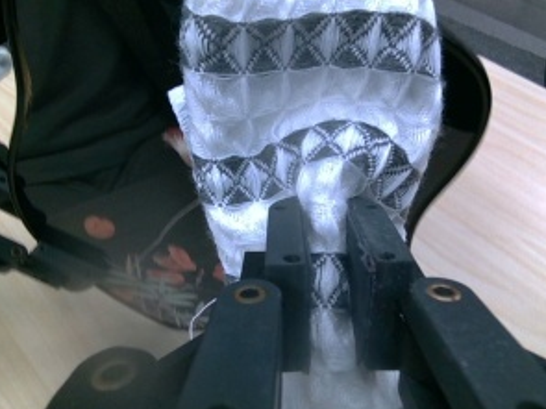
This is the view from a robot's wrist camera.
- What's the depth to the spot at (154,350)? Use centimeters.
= 27.8
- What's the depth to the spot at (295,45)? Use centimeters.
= 9.2
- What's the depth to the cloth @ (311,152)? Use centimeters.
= 10.0
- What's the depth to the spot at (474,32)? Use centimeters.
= 135.8
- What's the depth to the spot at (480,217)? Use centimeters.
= 32.3
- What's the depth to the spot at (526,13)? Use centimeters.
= 139.8
